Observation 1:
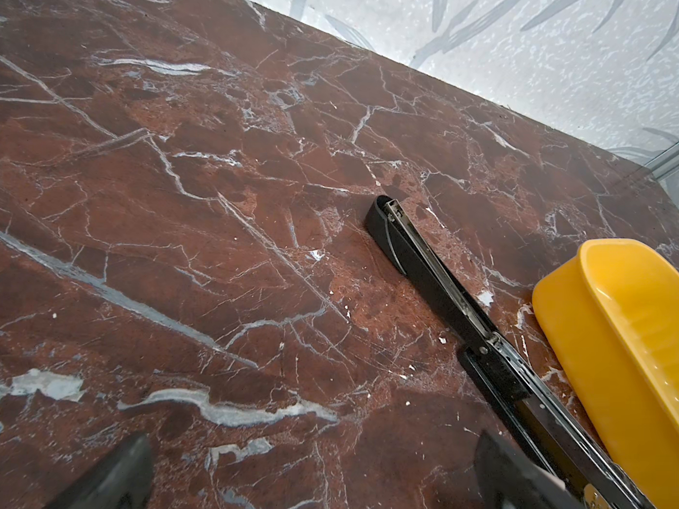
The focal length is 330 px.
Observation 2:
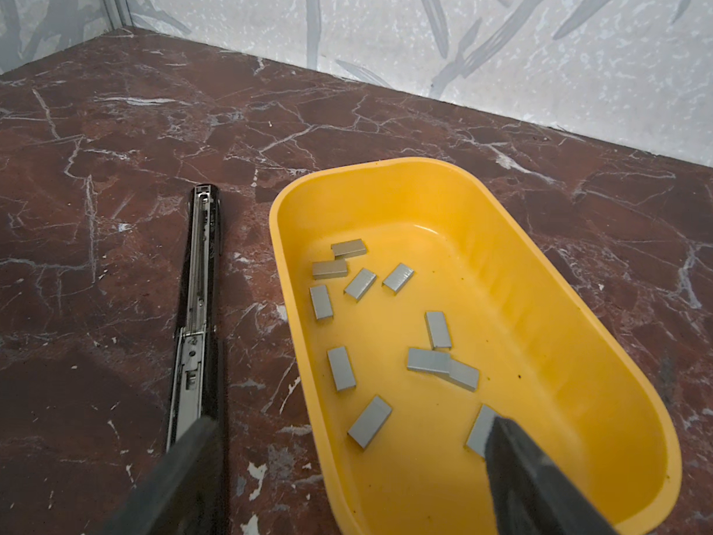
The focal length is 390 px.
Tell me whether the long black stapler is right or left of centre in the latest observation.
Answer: left
